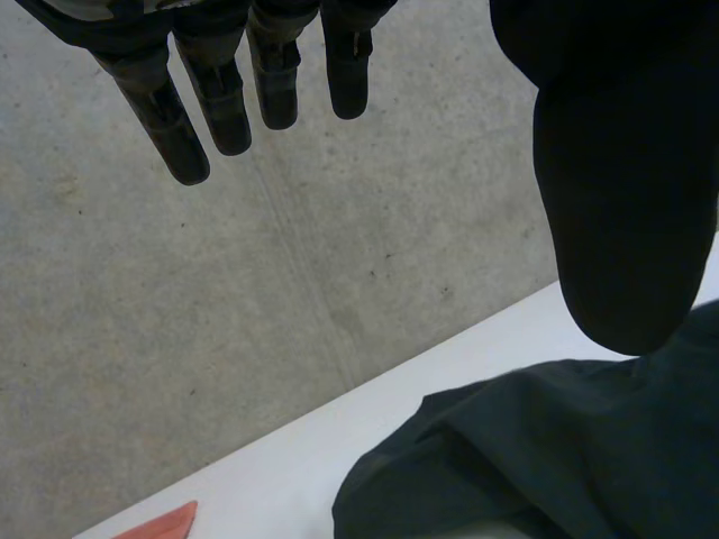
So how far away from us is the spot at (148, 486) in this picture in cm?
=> The spot at (148, 486) sits about 57.2cm away.
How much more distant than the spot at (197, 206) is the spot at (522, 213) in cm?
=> The spot at (522, 213) sits 20.0cm further back.
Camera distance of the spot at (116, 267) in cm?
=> Estimated at 57.2cm.
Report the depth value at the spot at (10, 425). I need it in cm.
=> It's about 52.4cm away.
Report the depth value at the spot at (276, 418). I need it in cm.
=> Depth: 63.6cm.
